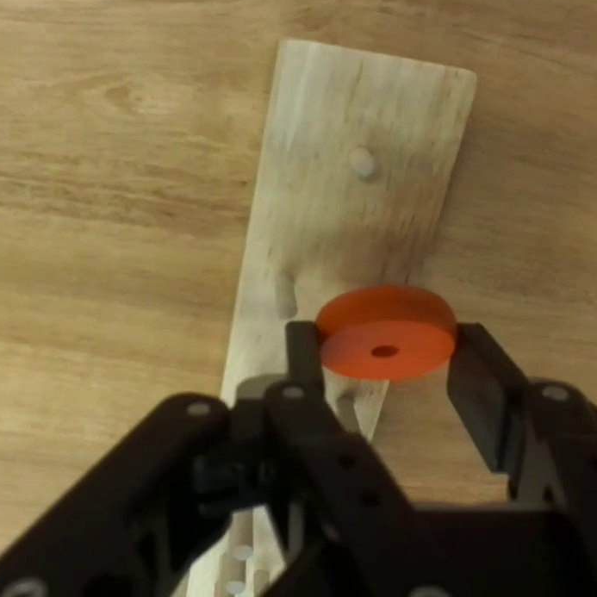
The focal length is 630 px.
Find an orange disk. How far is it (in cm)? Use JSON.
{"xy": [387, 326], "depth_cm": 15.6}
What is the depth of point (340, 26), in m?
0.171
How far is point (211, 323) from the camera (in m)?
0.206
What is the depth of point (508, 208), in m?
0.195
